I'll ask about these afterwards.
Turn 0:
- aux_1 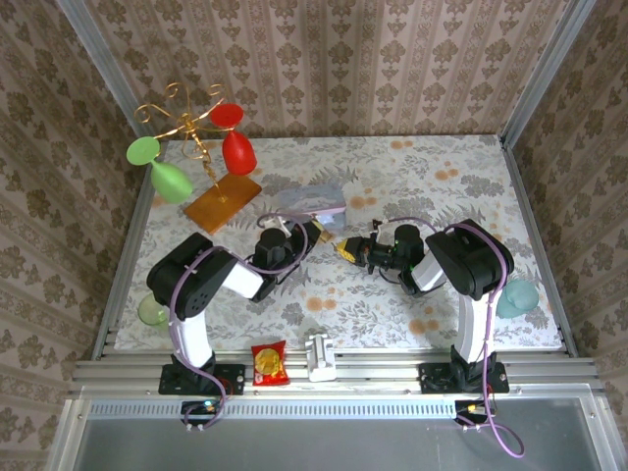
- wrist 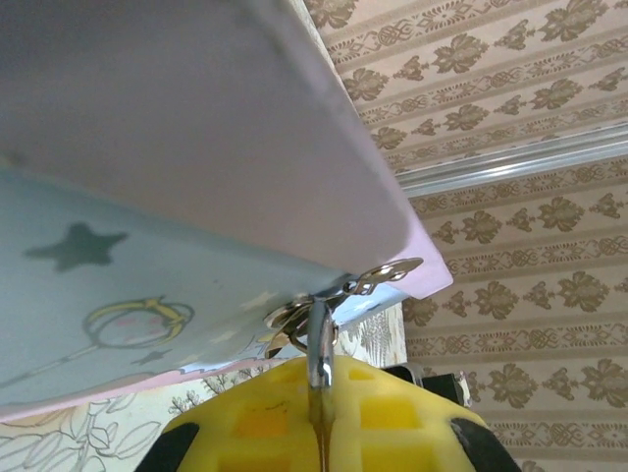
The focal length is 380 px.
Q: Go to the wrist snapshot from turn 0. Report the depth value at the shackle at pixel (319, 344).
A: 7.7 centimeters.
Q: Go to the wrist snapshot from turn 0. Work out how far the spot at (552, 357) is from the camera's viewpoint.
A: 61.2 centimeters.
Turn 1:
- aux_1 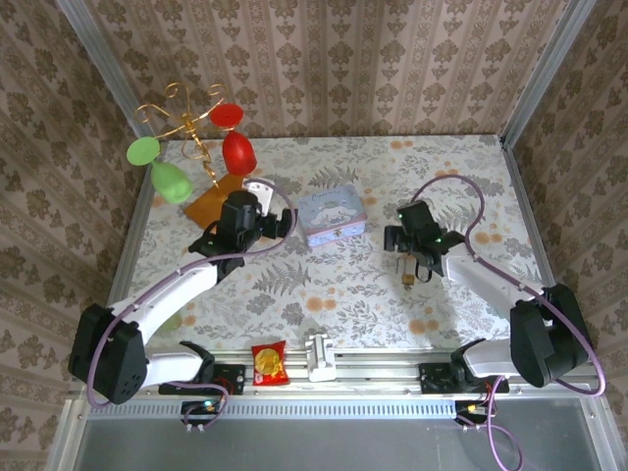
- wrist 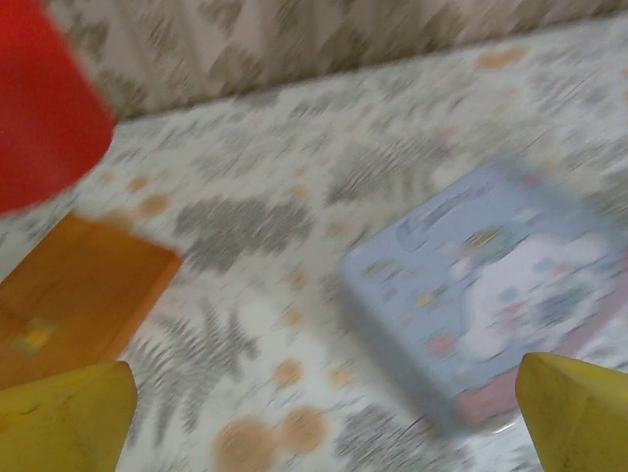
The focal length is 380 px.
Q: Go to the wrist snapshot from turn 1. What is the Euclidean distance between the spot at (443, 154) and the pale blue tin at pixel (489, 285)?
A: 21.1 centimeters.
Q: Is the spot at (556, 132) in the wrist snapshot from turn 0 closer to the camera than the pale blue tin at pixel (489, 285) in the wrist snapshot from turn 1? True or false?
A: False.
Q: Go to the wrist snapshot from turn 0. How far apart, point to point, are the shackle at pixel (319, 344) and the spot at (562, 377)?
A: 67.9 centimeters.
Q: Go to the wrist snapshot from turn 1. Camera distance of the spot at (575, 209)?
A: 26.4 centimeters.
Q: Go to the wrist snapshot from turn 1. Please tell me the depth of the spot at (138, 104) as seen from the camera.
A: 45.9 centimeters.
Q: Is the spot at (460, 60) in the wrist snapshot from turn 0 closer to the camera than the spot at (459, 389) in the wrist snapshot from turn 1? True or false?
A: False.
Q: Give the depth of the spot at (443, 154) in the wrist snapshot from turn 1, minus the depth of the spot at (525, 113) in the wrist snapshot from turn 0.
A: -22.6 centimeters.
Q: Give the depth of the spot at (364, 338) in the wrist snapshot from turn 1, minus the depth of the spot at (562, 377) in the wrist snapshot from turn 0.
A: -32.1 centimeters.
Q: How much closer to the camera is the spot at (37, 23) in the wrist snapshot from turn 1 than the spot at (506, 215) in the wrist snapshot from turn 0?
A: 58.4 centimeters.
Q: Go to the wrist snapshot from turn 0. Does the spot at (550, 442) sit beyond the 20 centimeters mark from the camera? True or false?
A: True.
